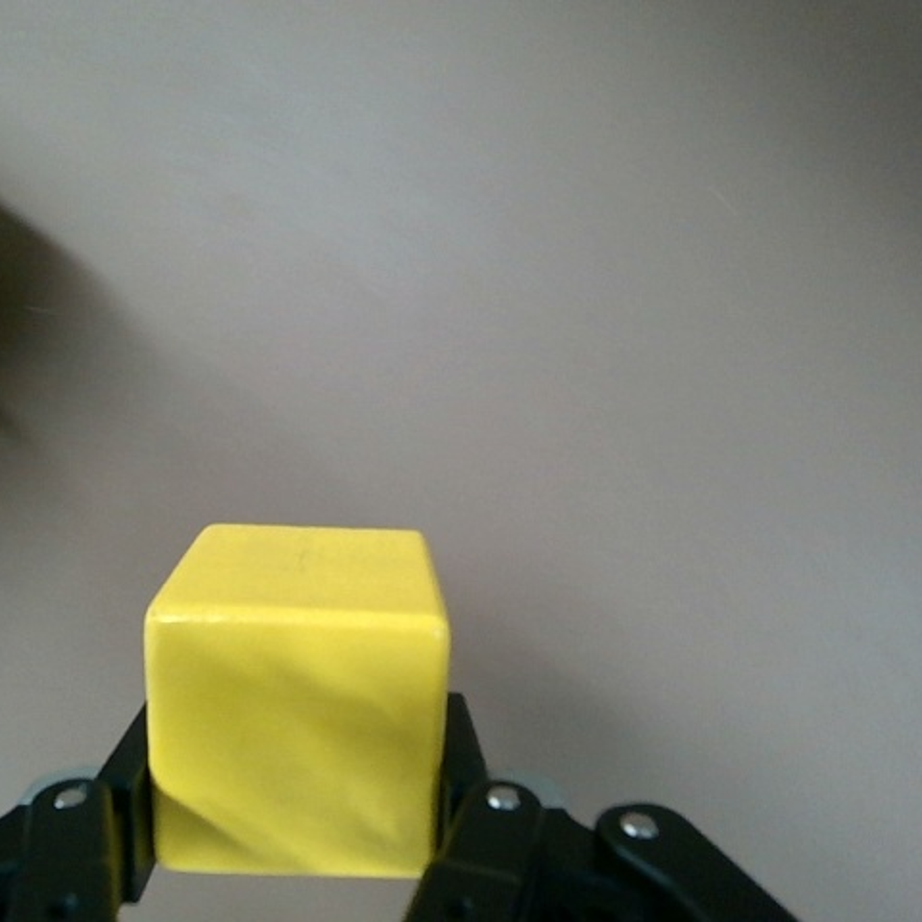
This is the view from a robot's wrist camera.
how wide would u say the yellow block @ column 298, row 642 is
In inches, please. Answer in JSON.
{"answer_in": 1.9}

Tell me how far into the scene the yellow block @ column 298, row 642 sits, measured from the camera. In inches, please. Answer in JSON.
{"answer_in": 4.7}

